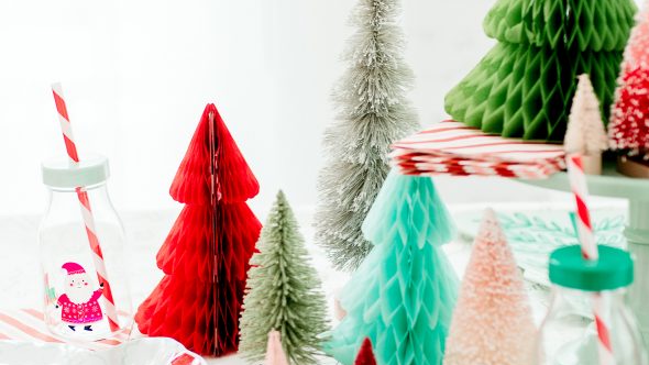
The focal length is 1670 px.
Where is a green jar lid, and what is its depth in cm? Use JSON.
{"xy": [591, 268], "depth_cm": 99.2}
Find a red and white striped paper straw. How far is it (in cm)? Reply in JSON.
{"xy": [596, 296], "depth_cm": 101.2}
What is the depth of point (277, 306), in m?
1.137
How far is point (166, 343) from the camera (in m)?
1.171
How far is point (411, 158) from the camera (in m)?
1.098
